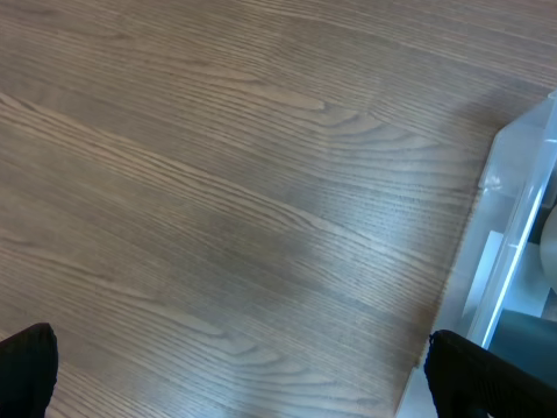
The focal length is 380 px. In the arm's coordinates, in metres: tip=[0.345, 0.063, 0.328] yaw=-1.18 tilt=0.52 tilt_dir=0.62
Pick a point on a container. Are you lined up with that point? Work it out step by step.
Container: at (552, 149)
Going straight down, the gripper lands at: (281, 253)
Offset right in the image ≈ 0.199 m
Offset up in the image ≈ 0.088 m
Image right, in the arm's axes = (cos(yaw), sin(yaw)) = (cos(-1.18), sin(-1.18)) = (0.381, -0.925)
Image up, in the arm's axes = (-sin(yaw), cos(yaw)) = (0.925, 0.381)
Move = offset right × image right + offset up × image up = 0.199 × (0.381, -0.925) + 0.088 × (0.925, 0.381) = (0.157, -0.151) m
New position = tip + move = (0.345, 0.063) + (0.157, -0.151) = (0.502, -0.088) m
Length of the move = √(0.157² + (-0.151)²) = 0.218 m
Lined up (within 0.02 m)? 0.218 ≥ 0.02, so no
